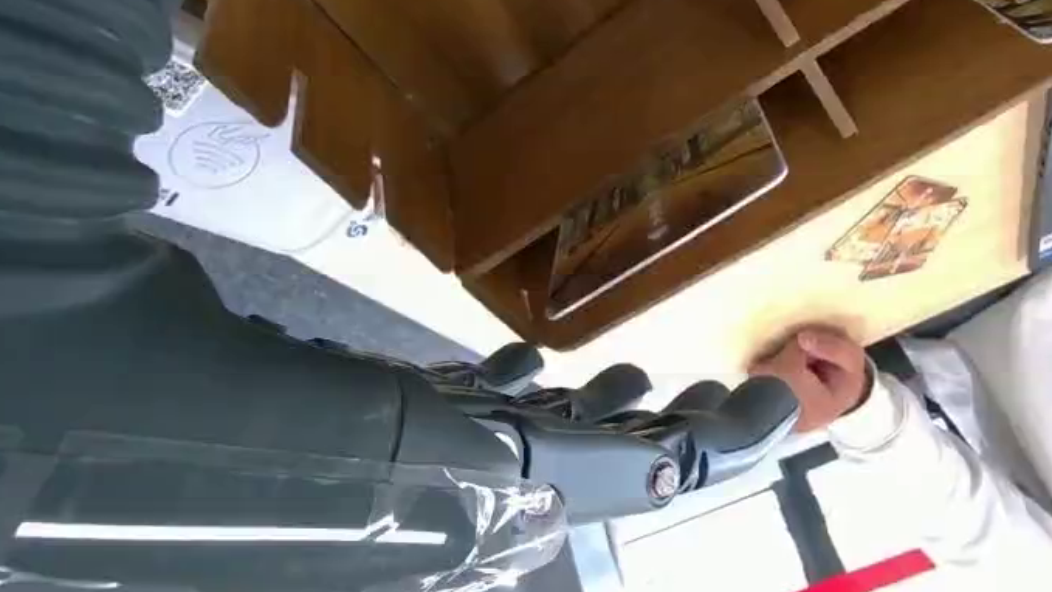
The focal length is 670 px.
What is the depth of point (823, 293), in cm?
51.5
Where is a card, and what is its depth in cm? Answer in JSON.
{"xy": [919, 192], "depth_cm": 42.9}
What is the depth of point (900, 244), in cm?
47.9
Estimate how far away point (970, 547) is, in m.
0.69
